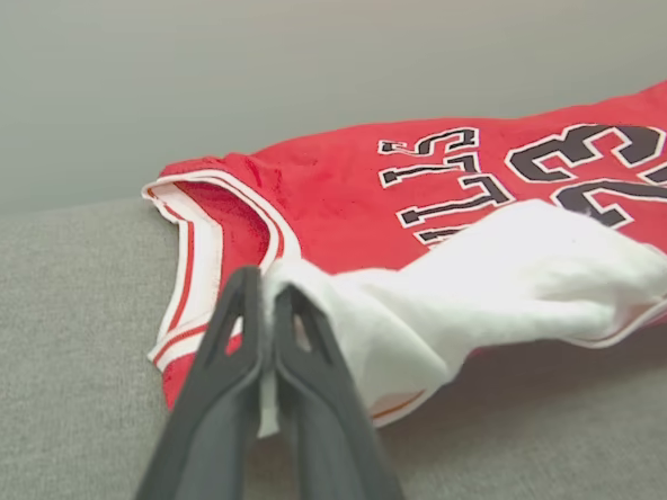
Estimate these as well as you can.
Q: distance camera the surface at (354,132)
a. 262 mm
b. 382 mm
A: b. 382 mm
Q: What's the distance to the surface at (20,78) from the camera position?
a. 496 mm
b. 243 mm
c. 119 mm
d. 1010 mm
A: a. 496 mm
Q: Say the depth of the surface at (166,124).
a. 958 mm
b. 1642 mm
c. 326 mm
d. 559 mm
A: d. 559 mm
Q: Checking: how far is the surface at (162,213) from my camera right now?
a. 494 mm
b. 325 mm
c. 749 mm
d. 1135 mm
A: b. 325 mm
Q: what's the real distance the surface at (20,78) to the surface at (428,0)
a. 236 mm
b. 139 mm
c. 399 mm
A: c. 399 mm
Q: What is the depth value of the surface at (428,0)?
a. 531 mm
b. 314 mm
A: a. 531 mm
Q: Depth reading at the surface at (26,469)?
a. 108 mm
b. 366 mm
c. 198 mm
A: c. 198 mm
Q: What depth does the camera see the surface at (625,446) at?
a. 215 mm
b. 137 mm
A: a. 215 mm
